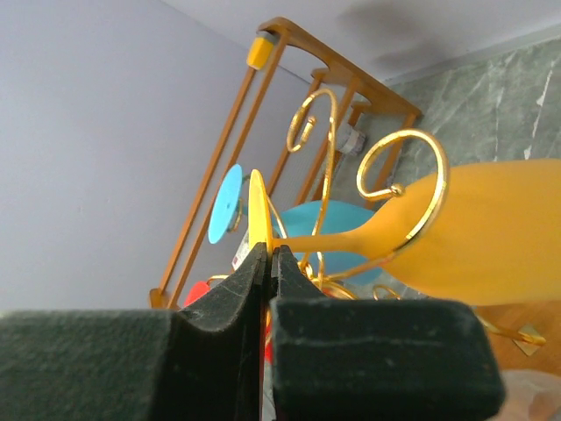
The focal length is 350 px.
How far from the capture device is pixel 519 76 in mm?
481

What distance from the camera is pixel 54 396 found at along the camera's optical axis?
2.9 cm

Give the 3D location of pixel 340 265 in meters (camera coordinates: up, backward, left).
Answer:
(-0.055, -0.332, -0.052)

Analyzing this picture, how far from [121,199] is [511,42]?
73.9 centimetres

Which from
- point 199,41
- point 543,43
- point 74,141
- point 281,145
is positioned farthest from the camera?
point 281,145

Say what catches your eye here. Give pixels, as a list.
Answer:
- rack (415, 134)

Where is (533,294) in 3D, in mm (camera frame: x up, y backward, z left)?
(-43, -168, -122)

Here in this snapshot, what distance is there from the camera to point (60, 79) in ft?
2.067

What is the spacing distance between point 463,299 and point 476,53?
1.766 feet

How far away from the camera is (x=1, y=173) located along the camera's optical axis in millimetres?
607

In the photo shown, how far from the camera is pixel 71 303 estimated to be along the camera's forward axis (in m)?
0.684

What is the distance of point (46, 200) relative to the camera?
64.2cm

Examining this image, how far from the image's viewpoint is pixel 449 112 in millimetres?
565

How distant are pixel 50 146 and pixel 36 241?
0.597 feet

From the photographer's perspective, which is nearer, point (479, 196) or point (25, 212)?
point (479, 196)

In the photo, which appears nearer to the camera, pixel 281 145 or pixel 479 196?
pixel 479 196

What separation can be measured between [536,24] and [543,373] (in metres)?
0.455

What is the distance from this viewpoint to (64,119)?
0.640 meters
